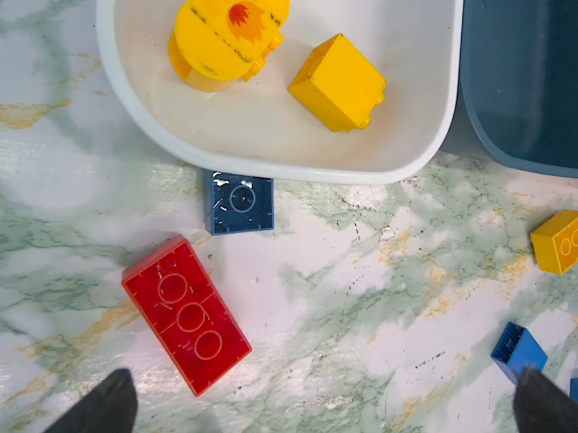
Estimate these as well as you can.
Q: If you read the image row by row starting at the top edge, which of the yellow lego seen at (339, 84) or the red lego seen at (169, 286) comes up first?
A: the yellow lego
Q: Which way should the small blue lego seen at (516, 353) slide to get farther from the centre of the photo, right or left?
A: right
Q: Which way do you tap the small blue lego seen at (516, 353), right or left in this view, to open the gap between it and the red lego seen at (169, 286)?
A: right
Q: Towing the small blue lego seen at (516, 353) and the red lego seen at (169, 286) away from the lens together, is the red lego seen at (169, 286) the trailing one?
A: yes
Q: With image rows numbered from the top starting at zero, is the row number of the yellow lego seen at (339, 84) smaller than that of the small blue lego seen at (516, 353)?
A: yes
